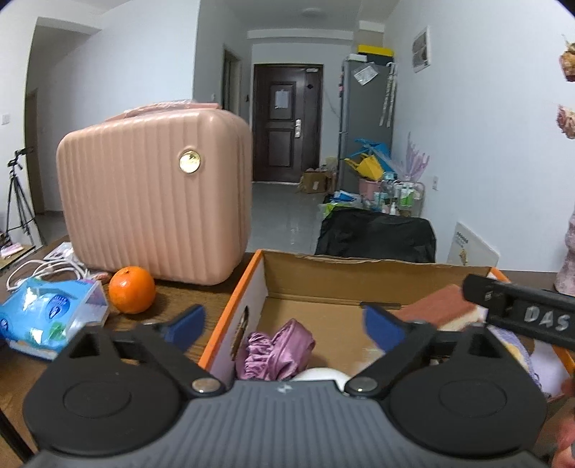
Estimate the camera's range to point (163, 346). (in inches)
about 3.0 inches
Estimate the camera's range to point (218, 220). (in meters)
about 0.310 meters
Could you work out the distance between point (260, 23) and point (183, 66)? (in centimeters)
about 203.7 centimeters
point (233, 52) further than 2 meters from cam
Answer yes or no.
yes
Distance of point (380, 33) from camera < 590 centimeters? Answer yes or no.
yes
